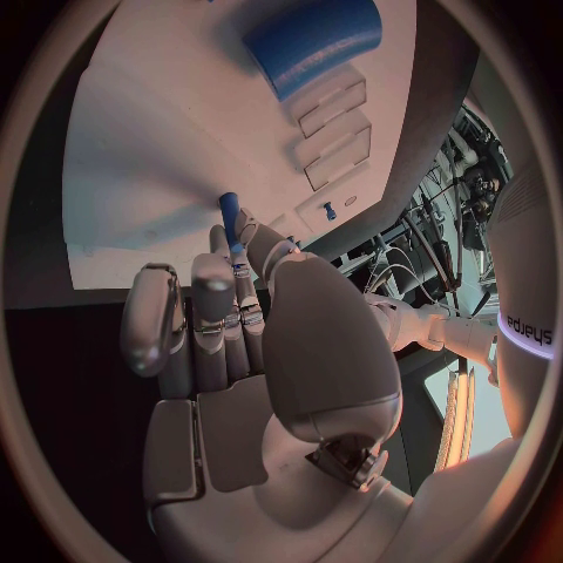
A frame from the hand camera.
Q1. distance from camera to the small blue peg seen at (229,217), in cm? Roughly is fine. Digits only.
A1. 12

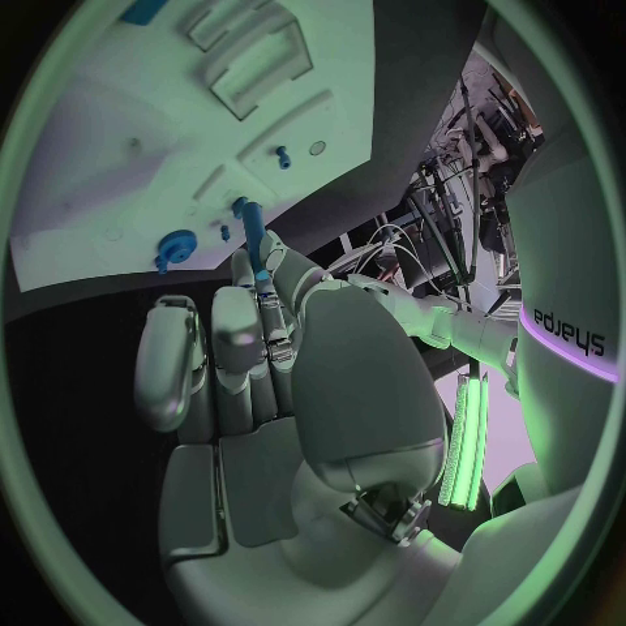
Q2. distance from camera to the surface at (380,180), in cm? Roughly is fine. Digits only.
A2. 35

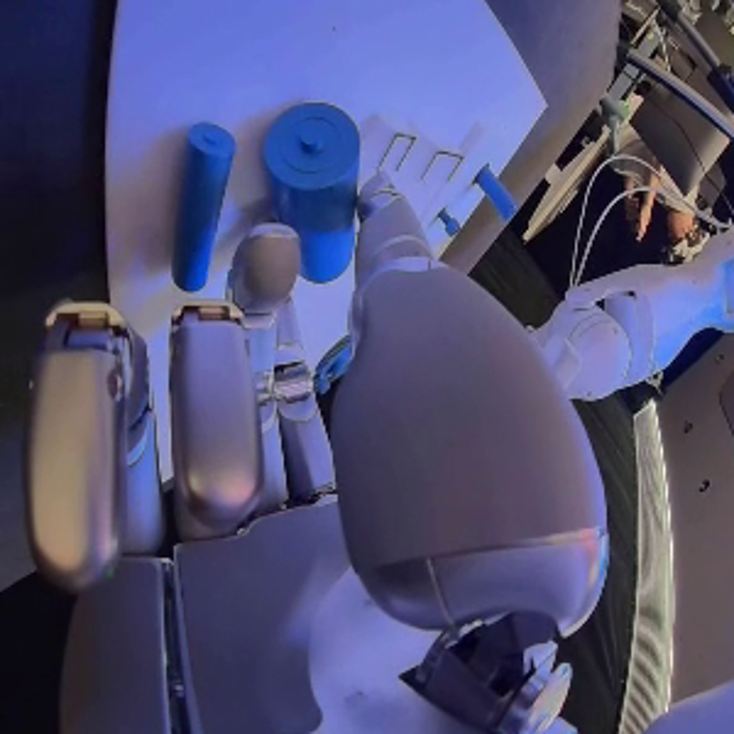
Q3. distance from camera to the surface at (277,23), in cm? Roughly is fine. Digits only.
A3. 7

